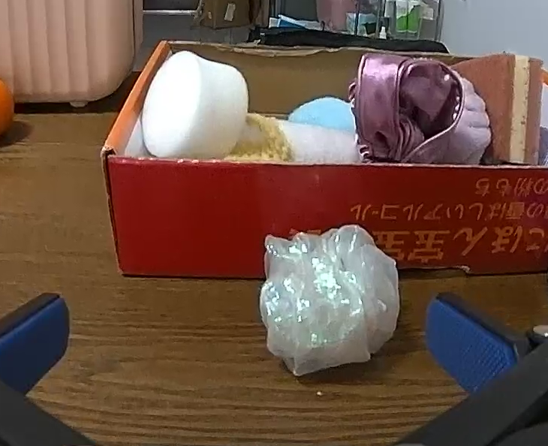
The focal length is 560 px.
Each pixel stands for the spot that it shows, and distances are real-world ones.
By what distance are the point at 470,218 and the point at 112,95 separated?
372 mm

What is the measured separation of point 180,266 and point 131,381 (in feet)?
0.239

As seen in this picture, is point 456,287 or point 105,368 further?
point 456,287

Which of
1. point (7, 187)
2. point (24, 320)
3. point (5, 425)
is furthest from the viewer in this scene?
point (7, 187)

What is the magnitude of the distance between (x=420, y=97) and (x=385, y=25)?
5.895ft

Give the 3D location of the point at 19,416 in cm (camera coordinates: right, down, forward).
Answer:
(-3.5, 2.8, 7.0)

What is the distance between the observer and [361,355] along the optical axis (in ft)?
0.728

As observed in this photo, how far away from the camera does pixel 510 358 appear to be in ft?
0.332

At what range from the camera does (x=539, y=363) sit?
0.086m

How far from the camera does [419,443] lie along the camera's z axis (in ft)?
0.223

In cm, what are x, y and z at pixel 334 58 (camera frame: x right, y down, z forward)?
(5.1, -13.6, 45.1)

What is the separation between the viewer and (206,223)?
267 millimetres

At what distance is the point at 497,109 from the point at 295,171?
0.159m

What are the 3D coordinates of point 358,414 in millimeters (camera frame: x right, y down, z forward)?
(34, 78, 217)

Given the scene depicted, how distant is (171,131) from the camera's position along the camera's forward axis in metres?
0.279

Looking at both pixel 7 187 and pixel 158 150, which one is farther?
pixel 7 187

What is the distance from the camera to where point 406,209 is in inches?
10.56

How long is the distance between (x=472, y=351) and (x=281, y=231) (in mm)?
160

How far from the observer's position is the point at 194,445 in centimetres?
20.0

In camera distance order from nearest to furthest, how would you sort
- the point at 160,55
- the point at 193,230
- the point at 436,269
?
the point at 193,230, the point at 436,269, the point at 160,55

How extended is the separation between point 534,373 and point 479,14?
1.781 meters

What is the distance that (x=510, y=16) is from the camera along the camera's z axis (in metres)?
1.422

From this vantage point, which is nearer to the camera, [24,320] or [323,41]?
[24,320]
